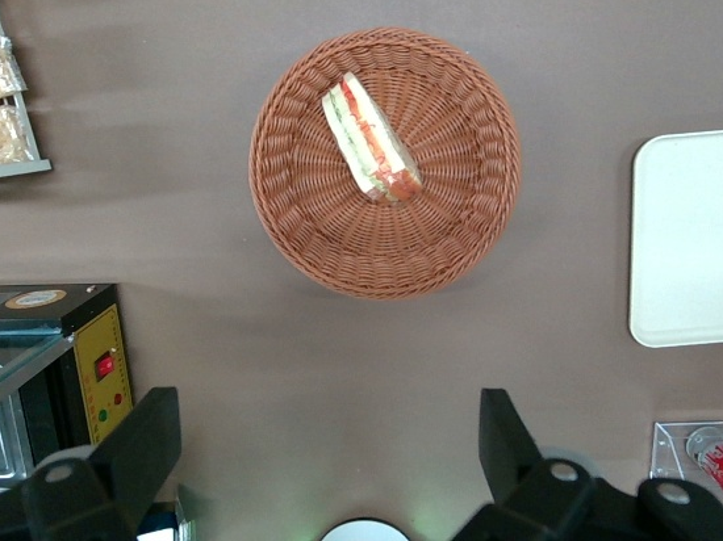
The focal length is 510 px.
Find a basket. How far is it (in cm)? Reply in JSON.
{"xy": [289, 198], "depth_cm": 59.7}
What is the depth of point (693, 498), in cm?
9.3
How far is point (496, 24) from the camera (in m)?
0.57
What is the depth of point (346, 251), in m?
0.61
